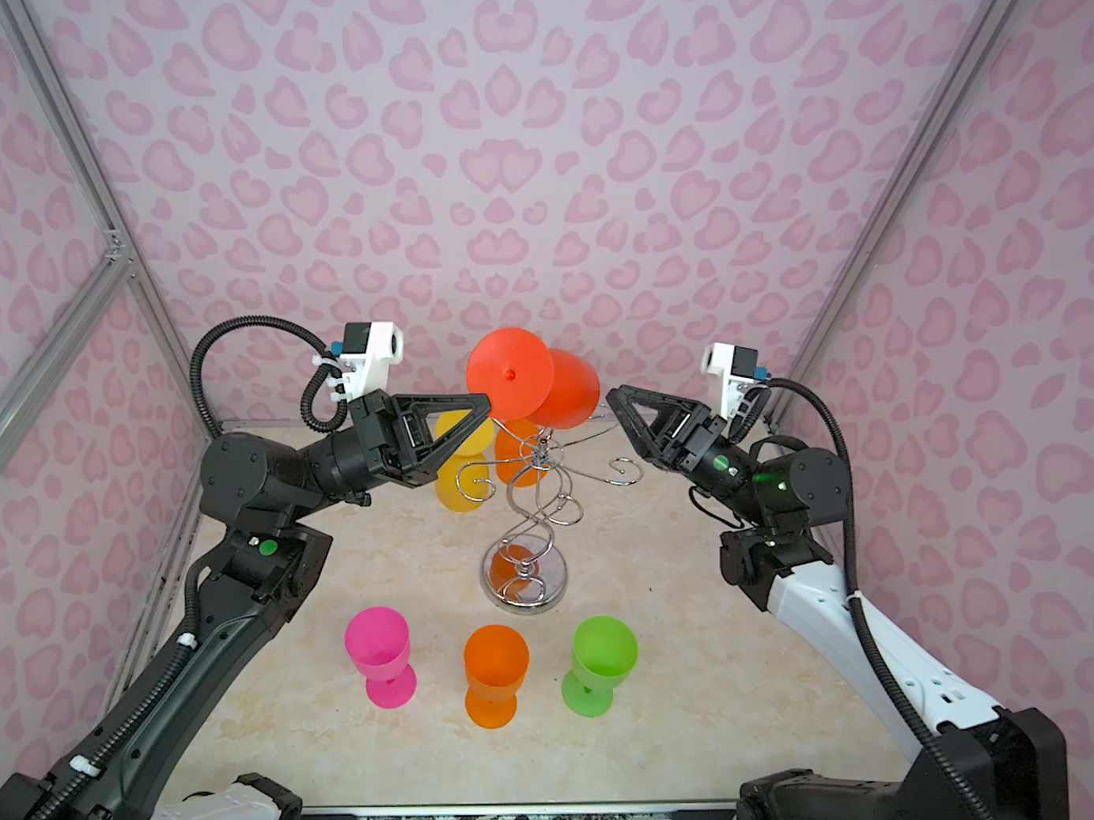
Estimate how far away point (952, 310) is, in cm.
83.1
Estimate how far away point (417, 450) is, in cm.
47.9
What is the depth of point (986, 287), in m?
0.778
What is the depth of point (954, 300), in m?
0.827
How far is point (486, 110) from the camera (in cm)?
83.5
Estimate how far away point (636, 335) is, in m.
1.116
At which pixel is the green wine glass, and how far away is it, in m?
(606, 653), 0.807 m
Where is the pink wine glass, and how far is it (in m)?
(377, 640), 0.792 m
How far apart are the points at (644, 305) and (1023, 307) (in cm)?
50.6
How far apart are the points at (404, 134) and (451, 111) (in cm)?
7.4
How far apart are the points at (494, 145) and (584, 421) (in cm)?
49.8
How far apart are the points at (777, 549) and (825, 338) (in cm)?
68.6
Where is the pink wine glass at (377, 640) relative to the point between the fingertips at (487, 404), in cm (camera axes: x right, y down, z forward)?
-13.5, 28.2, 30.0
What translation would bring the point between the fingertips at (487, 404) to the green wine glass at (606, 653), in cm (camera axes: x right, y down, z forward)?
17.5, 30.4, 31.5
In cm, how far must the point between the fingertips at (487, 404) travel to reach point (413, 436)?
6.7
